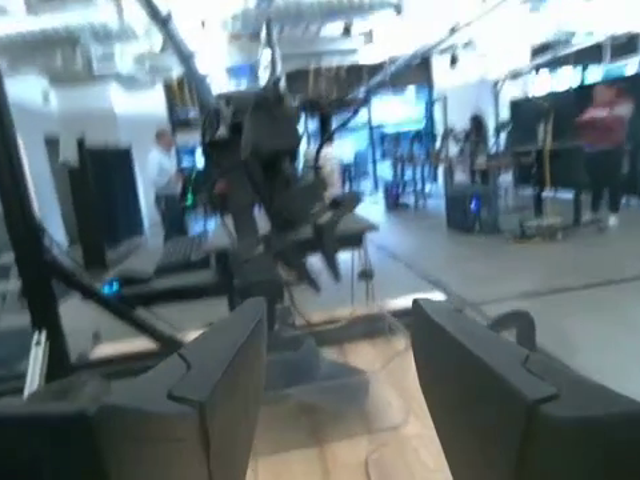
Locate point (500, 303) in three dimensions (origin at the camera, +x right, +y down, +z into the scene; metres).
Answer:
(1.324, 0.466, 3.212)

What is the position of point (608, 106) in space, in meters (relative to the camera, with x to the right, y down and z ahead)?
(2.911, -1.353, 4.438)

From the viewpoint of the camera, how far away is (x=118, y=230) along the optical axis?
3.88m

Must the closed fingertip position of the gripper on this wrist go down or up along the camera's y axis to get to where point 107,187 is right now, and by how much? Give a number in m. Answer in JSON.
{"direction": "up", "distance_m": 0.505}

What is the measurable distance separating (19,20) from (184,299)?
4611 mm

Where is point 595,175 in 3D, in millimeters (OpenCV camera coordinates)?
(2898, -681, 4630)

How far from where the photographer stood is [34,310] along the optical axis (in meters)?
0.69

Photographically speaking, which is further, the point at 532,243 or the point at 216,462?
the point at 532,243

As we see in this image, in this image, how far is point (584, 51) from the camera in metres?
4.96

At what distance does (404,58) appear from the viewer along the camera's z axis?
528.1 centimetres

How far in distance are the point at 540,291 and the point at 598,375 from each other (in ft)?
3.82

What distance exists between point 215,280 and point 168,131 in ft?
13.15

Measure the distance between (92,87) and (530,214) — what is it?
508.9 centimetres

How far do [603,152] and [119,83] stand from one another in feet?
16.80

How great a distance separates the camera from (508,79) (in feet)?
17.22

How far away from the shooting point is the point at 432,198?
222.48 inches

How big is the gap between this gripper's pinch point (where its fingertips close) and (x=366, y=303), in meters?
0.84

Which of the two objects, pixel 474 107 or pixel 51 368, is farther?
pixel 474 107

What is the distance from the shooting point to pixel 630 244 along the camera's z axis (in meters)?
4.19

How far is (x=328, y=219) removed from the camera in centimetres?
53.8

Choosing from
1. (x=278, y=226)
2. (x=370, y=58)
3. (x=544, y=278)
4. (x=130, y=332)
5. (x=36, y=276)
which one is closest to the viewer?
(x=278, y=226)

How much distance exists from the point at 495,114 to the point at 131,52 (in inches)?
166.40

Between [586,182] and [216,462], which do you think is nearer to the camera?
[216,462]

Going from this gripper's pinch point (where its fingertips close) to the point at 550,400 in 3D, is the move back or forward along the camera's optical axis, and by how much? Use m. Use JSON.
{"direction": "back", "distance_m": 0.048}

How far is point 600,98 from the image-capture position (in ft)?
14.59

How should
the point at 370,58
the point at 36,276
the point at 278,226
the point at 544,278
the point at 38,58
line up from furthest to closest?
the point at 370,58, the point at 38,58, the point at 544,278, the point at 36,276, the point at 278,226

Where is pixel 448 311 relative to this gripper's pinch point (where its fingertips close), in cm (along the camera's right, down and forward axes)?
(2.3, -0.3, -1.2)
